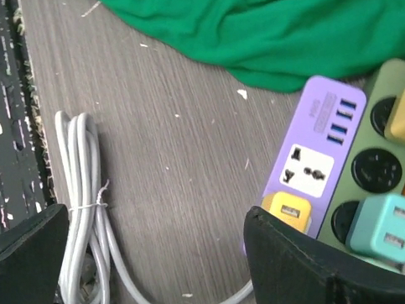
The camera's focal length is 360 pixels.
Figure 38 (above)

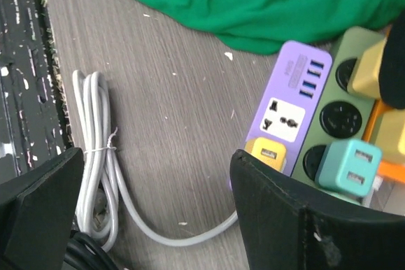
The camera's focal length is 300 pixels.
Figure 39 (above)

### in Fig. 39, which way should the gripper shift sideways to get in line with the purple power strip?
right

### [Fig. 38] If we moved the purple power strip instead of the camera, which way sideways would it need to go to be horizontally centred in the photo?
left

